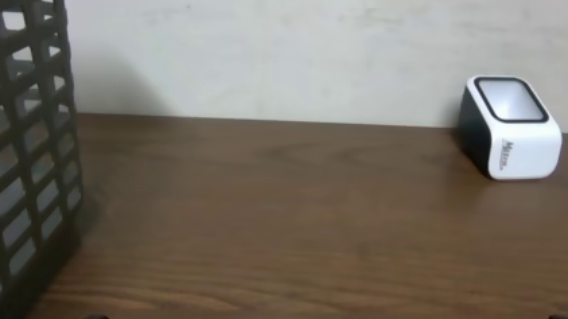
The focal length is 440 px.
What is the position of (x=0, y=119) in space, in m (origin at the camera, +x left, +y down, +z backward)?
(0.160, -0.022, -0.263)

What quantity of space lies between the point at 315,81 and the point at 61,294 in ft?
1.284

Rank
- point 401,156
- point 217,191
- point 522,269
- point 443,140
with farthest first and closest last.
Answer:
point 443,140 > point 401,156 > point 217,191 > point 522,269

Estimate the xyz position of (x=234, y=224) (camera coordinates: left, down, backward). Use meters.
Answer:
(0.045, 0.060, -0.410)

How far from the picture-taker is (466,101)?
20.96 inches

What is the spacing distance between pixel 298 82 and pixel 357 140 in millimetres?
112

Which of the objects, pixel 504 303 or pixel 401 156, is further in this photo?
pixel 401 156

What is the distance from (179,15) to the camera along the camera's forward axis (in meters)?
0.563

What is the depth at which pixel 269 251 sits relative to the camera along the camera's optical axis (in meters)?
0.376

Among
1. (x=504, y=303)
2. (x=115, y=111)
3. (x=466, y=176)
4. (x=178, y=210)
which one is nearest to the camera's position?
(x=504, y=303)

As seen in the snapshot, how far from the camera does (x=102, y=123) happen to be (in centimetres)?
60.5

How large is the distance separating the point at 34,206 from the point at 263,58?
1.156 ft

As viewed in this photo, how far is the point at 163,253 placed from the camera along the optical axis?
37.3 cm

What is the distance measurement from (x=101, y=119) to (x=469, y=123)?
48.2cm

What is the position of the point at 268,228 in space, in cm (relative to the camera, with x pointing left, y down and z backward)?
(1.3, 6.4, -40.3)

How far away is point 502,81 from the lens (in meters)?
0.524

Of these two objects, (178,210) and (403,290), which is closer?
(403,290)

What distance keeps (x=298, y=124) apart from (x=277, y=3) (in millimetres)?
158

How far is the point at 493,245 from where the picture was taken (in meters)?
0.381

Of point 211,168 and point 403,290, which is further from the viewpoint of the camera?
point 211,168

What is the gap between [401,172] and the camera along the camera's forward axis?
1.637ft

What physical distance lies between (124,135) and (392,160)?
13.24 inches

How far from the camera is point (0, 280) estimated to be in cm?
27.4
